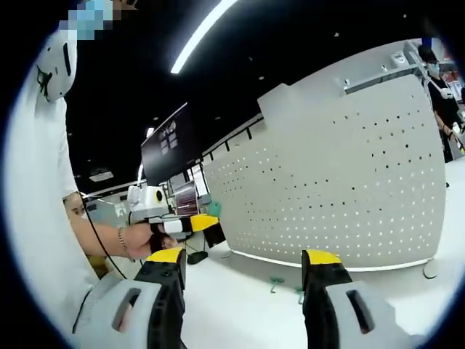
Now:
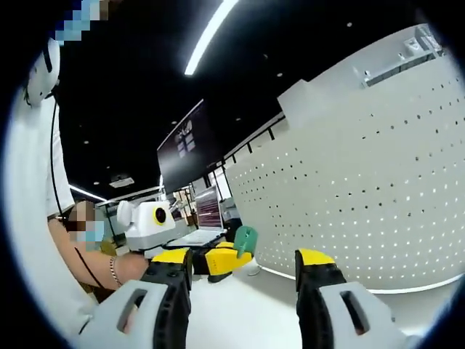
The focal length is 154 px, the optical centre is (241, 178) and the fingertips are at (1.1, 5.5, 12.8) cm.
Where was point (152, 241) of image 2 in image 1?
[153, 213]
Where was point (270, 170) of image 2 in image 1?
[247, 166]
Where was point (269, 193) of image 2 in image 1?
[245, 186]
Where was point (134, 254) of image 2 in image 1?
[141, 223]
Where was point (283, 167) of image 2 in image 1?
[260, 165]
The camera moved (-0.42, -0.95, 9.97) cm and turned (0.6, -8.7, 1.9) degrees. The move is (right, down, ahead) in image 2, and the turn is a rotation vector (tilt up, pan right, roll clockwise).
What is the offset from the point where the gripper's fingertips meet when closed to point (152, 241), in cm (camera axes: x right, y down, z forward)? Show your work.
Same point in image 1: (153, 213)
Lens distortion: significant, but it mostly cancels in the depth
Corrected for the turn = (153, 213) rotated by (-0.6, 8.7, -1.9) degrees = (183, 215)
Parallax in x = 183 − 152 = 31 px
Pixels from centre = 183 − 241 = -58 px
Depth = (focal length × move right − pixels from centre × move ahead) ÷ parallax = (154 × (-0.42) − (-58) × 9.97) ÷ 31 = (-64.68 − (-578.26)) ÷ 31 = 513.58 ÷ 31 = 16.6 cm
Right of the camera ≈ -11.6 cm
Down from the camera ≈ 8.1 cm
Offset = (right, down, depth) − fingertips = (-11.6, 8.1, 16.6) − (1.1, 5.5, 12.8) = (-12.7, 2.6, 3.8) cm
Would closing now pinch that exact spot? no
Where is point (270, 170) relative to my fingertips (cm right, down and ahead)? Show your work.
Same point in image 1: (247, 166)
Lens distortion: small
Corrected for the turn = (247, 166) rotated by (-0.6, 8.7, -1.9) degrees = (270, 167)
Parallax in y = 167 − 170 = -3 px, too small to triangulate
Estimated depth ≈ 34.6 cm
Right of the camera ≈ 6.7 cm
Down from the camera ≈ -1.9 cm
Offset = (right, down, depth) − fingertips = (6.7, -1.9, 34.6) − (1.1, 5.5, 12.8) = (5.6, -7.4, 21.8) cm
Would closing now pinch that exact spot? no
